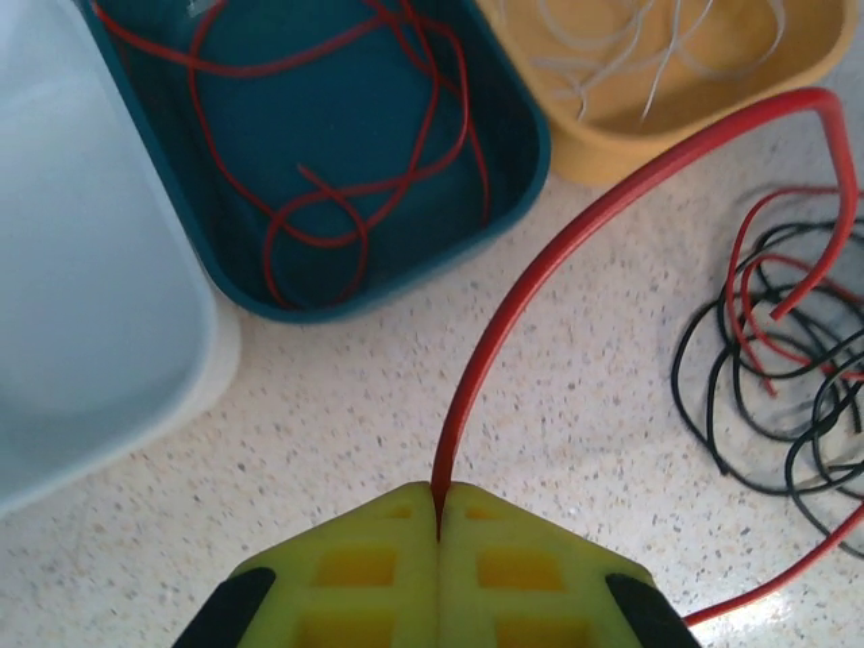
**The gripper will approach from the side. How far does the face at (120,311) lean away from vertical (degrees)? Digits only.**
89

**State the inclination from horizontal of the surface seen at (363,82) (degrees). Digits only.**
1

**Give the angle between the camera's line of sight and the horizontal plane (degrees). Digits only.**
80

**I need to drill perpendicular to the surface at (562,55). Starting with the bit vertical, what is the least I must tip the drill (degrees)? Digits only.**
3

